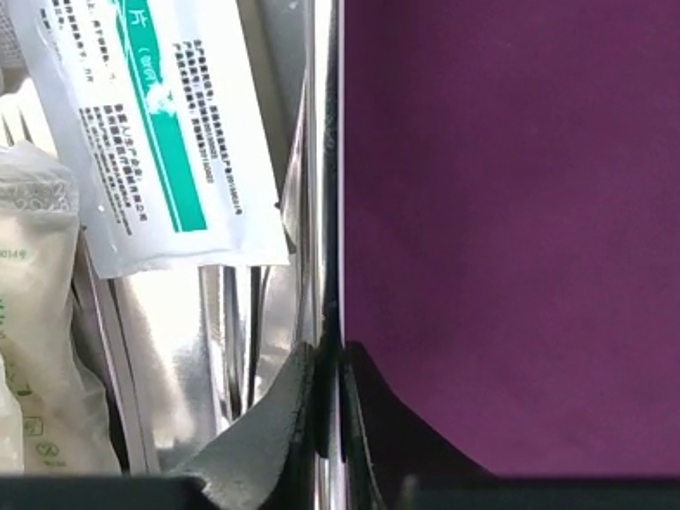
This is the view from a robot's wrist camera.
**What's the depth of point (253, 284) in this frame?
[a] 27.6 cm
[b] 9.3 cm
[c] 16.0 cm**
[c] 16.0 cm

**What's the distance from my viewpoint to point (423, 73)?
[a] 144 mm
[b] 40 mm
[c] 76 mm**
[a] 144 mm

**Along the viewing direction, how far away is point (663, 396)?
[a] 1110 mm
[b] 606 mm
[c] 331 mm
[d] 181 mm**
[d] 181 mm

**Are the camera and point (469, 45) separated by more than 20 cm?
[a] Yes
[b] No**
[b] No

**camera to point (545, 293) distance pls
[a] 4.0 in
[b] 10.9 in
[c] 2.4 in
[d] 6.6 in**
[d] 6.6 in

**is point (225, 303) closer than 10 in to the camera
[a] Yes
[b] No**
[a] Yes

